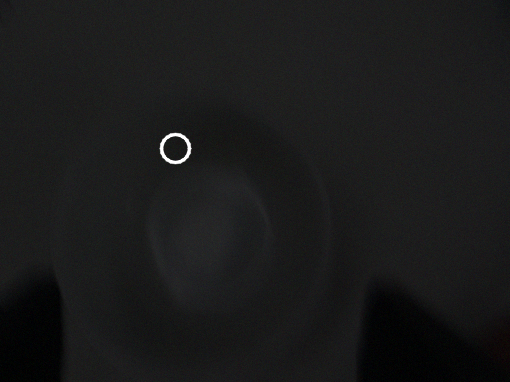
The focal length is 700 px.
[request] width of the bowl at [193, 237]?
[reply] 5 inches.
